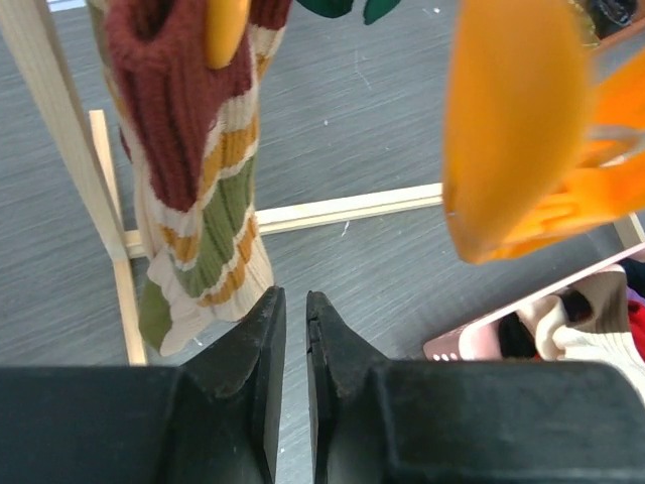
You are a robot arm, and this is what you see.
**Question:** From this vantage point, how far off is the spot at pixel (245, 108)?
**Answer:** Depth: 0.117 m.

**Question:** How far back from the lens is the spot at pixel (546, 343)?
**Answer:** Its depth is about 0.415 m.

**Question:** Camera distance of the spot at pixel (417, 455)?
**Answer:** Somewhere near 0.031 m.

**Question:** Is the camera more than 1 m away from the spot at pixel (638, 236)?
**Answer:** No

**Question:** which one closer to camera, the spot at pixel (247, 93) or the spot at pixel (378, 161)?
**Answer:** The spot at pixel (247, 93) sits closer.

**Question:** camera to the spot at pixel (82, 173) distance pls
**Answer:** Approximately 0.215 m.

